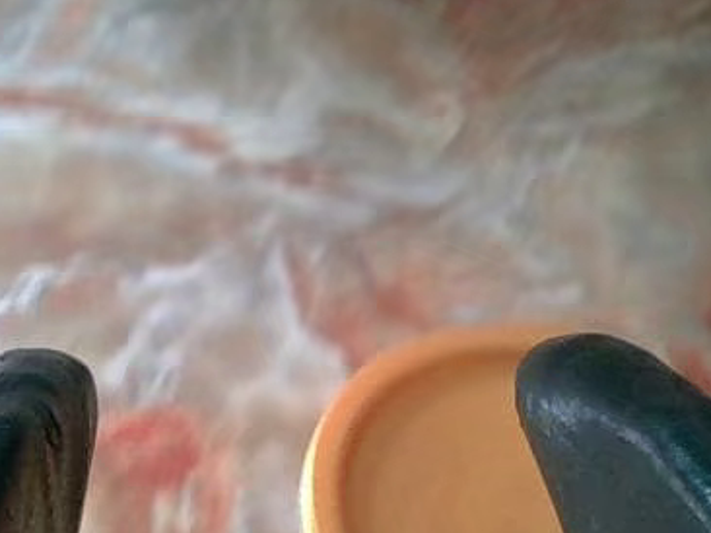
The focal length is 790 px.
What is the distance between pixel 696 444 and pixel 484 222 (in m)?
0.304

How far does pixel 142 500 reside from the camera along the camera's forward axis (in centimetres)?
26.1

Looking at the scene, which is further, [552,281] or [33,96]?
[33,96]

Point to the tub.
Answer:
(488, 530)

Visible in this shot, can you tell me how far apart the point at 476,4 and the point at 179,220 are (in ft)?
0.892

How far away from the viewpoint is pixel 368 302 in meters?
0.336

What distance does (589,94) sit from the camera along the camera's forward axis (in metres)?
0.461

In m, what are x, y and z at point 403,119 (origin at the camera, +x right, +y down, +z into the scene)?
(0.024, -0.077, 0.434)

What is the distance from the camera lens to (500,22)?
0.517 metres

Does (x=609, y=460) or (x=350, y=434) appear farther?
(x=350, y=434)

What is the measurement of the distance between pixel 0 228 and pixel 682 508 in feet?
1.140

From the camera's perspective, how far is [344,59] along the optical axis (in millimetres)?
476

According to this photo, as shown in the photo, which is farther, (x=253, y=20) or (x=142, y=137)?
(x=253, y=20)

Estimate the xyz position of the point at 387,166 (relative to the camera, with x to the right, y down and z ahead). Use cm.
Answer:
(1.5, -4.9, 40.3)

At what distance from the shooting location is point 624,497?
81 millimetres

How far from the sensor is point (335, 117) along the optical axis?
432 mm

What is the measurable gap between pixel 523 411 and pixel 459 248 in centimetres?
26.0

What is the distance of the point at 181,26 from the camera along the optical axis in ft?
1.636
